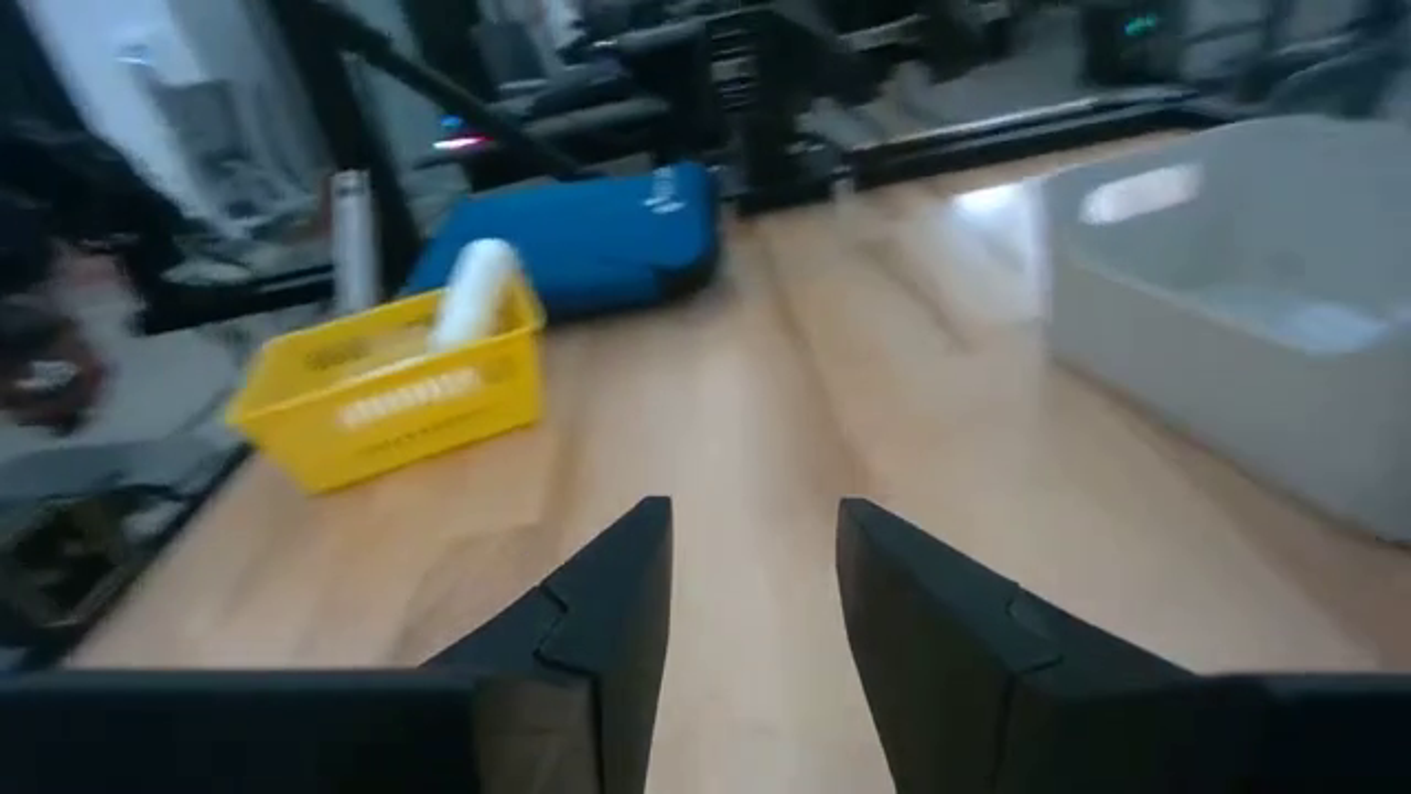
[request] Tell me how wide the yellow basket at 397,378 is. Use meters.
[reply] 0.145m.
